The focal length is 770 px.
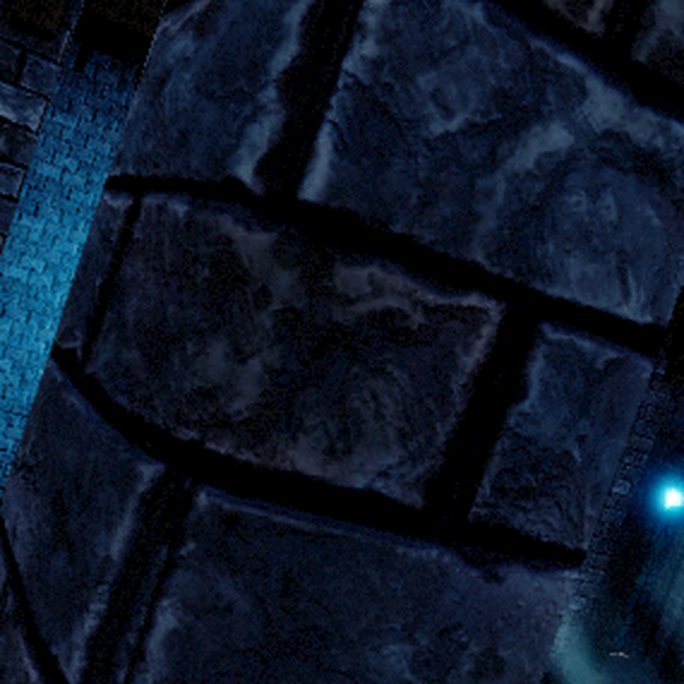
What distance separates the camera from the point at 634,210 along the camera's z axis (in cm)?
71

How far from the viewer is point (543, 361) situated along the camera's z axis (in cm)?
69

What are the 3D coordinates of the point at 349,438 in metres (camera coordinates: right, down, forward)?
(0.00, 0.07, 0.61)

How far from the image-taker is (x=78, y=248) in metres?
10.8

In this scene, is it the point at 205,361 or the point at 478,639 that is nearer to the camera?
the point at 205,361

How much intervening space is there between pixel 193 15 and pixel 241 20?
0.14 meters

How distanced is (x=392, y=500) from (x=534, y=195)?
0.27m

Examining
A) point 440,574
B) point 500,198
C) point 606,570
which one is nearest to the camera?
point 500,198

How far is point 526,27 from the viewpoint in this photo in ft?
2.03

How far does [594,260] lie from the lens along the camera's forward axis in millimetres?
702

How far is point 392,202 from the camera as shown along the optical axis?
59 cm

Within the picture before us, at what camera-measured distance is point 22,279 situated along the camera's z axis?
10.5 metres

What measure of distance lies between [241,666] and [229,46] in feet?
1.63

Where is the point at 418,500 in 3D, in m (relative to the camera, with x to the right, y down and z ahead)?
(0.06, 0.13, 0.65)

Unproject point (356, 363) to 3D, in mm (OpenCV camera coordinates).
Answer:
(6, 15, 596)

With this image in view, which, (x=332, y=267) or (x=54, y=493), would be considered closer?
(x=332, y=267)

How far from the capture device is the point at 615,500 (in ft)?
43.0

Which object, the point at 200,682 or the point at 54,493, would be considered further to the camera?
the point at 54,493

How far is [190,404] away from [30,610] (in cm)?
27

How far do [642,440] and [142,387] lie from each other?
44.1 feet

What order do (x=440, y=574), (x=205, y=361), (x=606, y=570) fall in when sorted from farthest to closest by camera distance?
(x=606, y=570), (x=440, y=574), (x=205, y=361)

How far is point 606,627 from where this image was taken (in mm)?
13475

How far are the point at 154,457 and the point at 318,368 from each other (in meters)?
0.14
